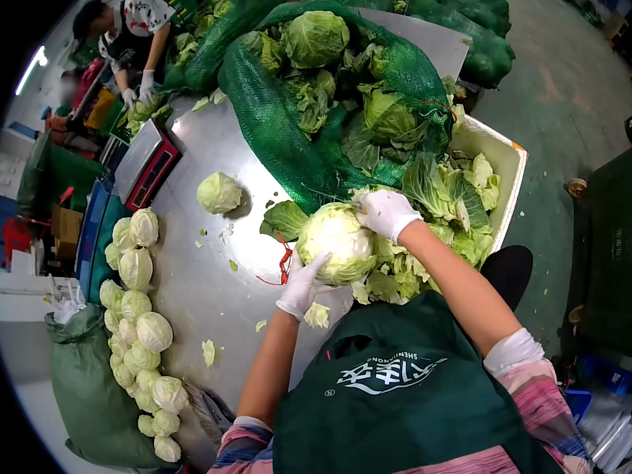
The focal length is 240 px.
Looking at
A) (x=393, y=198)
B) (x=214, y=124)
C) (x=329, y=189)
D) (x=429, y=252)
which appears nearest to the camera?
(x=429, y=252)

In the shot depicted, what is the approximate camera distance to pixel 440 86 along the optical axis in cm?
41.0

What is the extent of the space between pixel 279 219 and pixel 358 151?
26.6cm

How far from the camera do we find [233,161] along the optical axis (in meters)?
0.708

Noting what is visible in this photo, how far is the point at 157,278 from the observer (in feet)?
2.415

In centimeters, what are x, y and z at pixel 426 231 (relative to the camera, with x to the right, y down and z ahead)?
(16.0, -0.8, 32.9)

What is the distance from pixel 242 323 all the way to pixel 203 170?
0.501 metres

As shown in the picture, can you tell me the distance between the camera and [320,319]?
555 millimetres

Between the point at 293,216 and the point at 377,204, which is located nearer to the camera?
the point at 377,204

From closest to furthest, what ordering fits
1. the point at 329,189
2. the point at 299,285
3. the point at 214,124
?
the point at 299,285
the point at 329,189
the point at 214,124

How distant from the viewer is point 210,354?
2.042 ft

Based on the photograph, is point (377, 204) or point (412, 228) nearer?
point (412, 228)

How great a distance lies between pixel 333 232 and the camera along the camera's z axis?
1.407 ft

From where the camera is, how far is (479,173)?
70.7 cm

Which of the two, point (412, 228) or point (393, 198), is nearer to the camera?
point (412, 228)

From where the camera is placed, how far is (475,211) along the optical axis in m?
0.609

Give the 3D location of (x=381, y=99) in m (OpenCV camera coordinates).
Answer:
(0.133, -0.303, 0.455)

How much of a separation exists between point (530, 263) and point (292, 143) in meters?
0.648

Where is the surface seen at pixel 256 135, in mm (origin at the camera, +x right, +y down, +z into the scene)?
(-137, -221, 489)

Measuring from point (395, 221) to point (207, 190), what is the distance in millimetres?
471

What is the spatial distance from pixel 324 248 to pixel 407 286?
0.308m

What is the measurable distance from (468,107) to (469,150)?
0.651 m

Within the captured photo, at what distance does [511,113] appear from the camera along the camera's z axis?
1.507 metres
